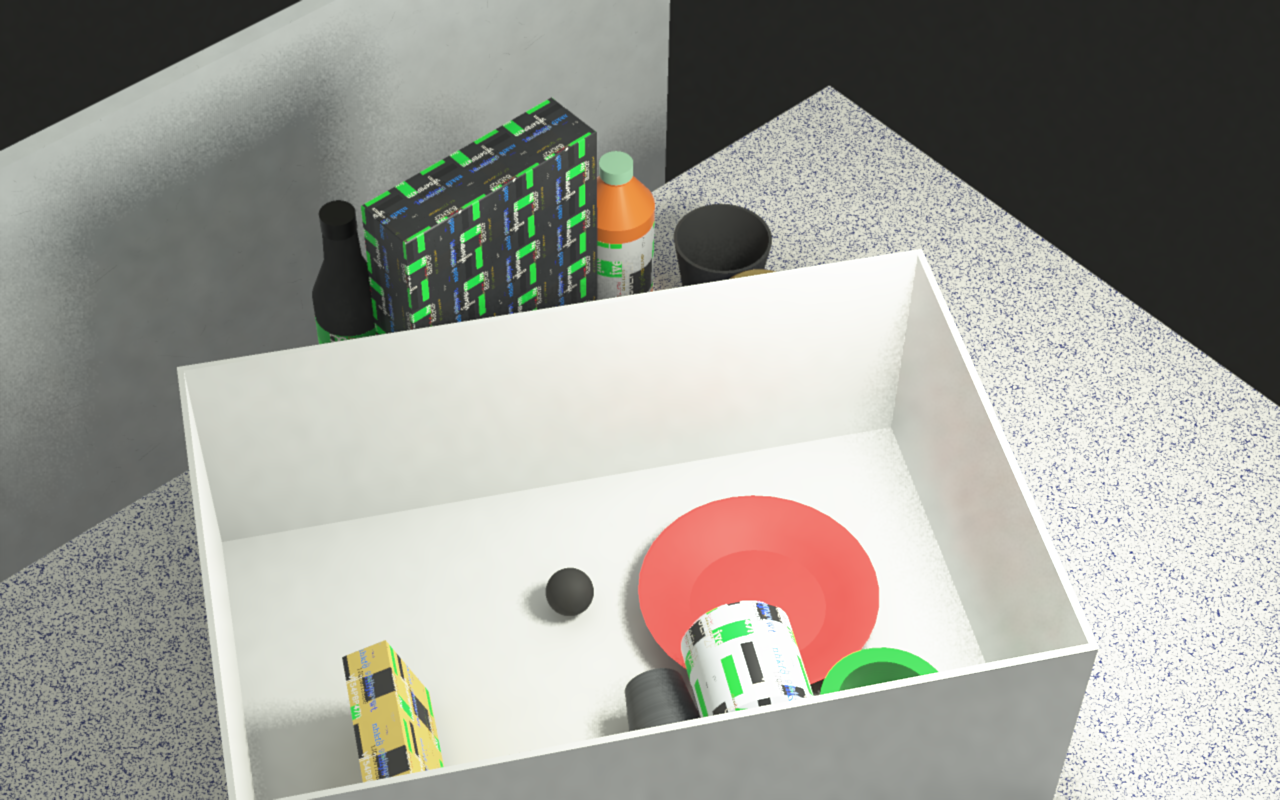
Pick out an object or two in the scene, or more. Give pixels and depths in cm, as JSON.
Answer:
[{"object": "plate", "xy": [765, 568], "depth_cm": 180.4}, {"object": "box", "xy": [489, 227], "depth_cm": 175.9}]

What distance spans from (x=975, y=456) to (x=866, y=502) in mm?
189

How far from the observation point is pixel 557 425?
180.7 centimetres

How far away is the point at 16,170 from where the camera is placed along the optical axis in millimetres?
1890

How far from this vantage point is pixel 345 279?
1.790m

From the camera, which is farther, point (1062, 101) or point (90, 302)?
point (1062, 101)

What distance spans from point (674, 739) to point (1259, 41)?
2408 millimetres

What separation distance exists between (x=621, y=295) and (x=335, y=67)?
375mm

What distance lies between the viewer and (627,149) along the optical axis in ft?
8.211

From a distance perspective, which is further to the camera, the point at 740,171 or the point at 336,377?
the point at 740,171

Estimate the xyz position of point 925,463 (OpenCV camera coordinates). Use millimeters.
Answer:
(241, 54, 1825)

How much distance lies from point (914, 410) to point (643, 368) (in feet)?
0.784

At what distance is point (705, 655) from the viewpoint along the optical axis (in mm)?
1627

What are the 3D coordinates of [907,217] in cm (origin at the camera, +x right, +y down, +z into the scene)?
(25.9, -17.7, 209.2)

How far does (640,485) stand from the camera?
1.866 metres

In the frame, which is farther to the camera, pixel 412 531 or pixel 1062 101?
pixel 1062 101

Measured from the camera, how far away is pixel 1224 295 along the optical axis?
312.7cm

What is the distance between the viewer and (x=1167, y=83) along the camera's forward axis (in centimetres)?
343.3
